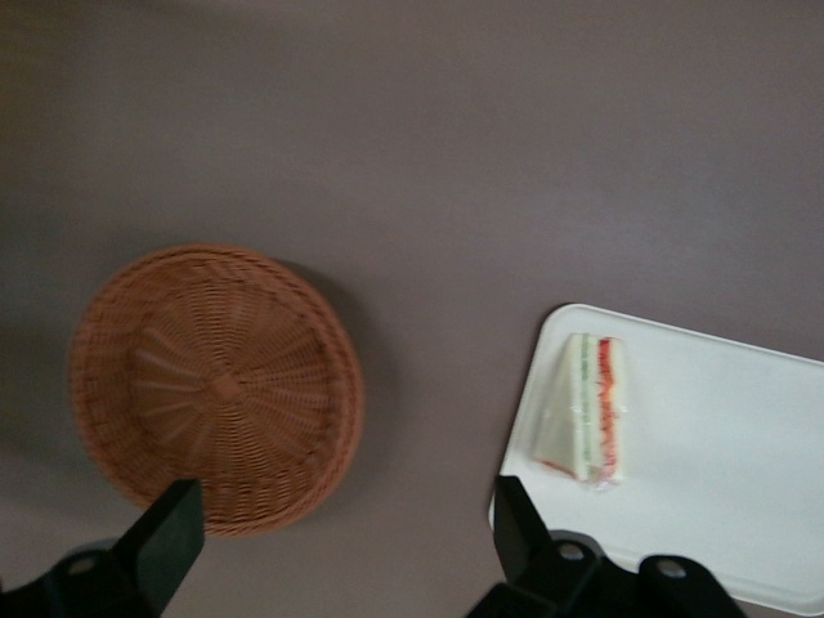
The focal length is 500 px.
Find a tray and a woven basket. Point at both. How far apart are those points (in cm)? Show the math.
Tray: at (722, 489), depth: about 50.7 cm
Woven basket: at (215, 370), depth: about 51.7 cm
Difference in the image plane: about 53.6 cm
Depth difference = 51.7 - 50.7 = 1.0 cm
Straight-line distance = sqrt(difference in the image plane^2 + depth difference^2) = sqrt(53.6^2 + 1.0^2) = 53.6 cm
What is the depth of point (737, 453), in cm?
50.1
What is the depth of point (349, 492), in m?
0.537
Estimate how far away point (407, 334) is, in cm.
50.7
